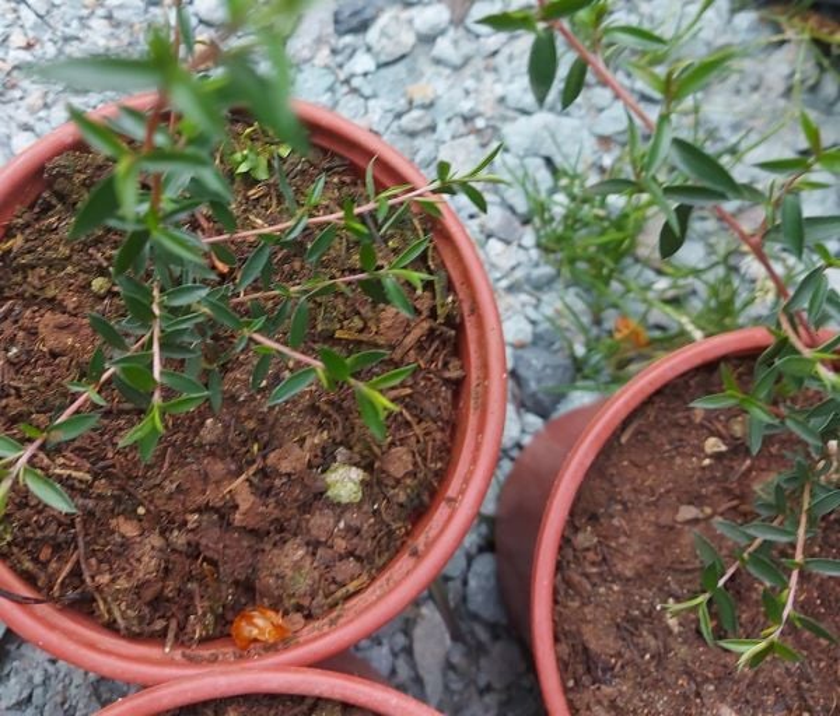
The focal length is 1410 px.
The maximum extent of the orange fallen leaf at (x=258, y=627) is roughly 2 cm.
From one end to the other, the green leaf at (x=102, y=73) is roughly 3 cm.
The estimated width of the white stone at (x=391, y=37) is 2 cm.
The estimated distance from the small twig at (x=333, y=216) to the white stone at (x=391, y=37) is 21 cm.
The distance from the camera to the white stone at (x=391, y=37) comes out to 64 cm.
